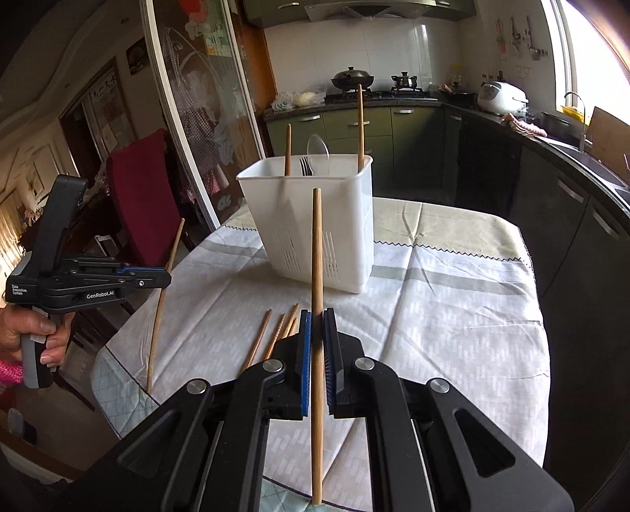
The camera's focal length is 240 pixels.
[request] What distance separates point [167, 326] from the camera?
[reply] 31 cm
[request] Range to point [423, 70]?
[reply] 146 cm
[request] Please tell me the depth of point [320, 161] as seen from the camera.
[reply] 25 cm
